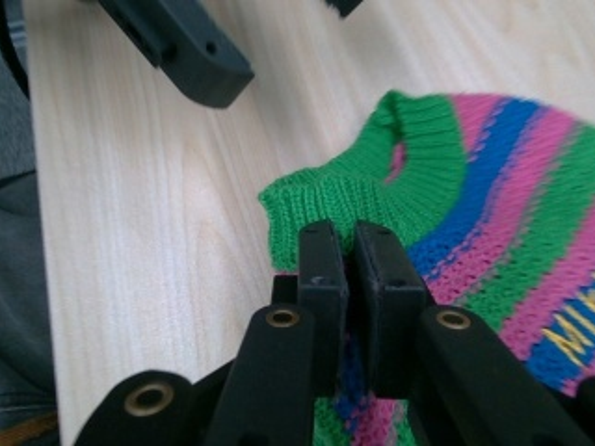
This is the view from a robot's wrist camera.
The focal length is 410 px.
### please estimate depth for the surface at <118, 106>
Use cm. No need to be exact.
Somewhere near 19 centimetres.

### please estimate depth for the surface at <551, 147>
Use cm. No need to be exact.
Somewhere near 14 centimetres.

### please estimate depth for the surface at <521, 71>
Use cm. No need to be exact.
Somewhere near 19 centimetres.

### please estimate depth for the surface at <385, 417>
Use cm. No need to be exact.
Somewhere near 9 centimetres.

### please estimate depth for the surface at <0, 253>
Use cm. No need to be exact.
Somewhere near 27 centimetres.

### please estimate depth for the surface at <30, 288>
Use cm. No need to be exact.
Somewhere near 27 centimetres.

